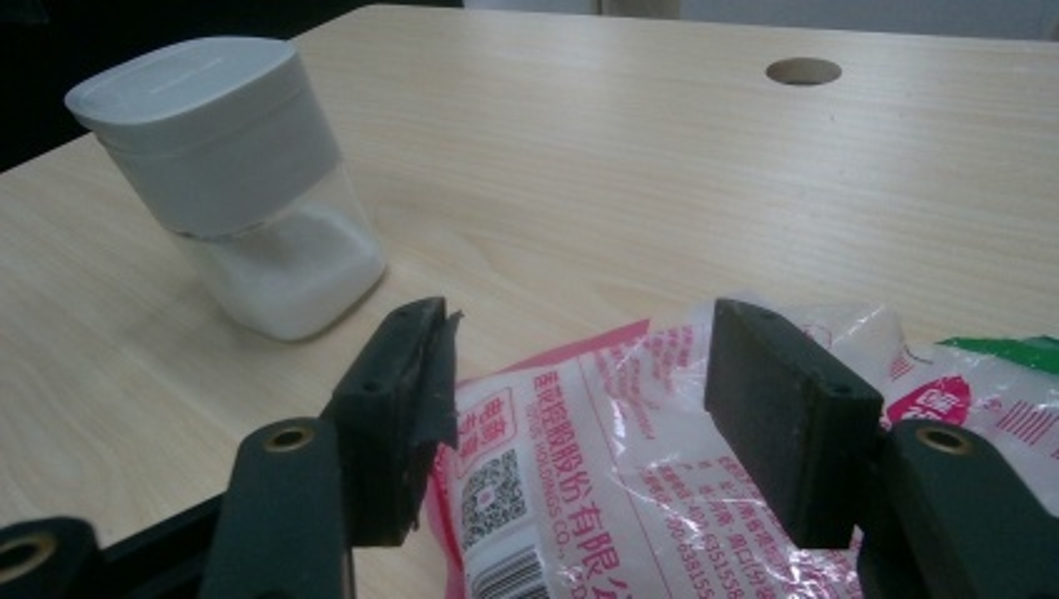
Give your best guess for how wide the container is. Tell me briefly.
A gripper closing on the container needs an opening of about 7.8cm.
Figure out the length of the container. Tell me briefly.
The object referred to as the container is roughly 13.8cm long.
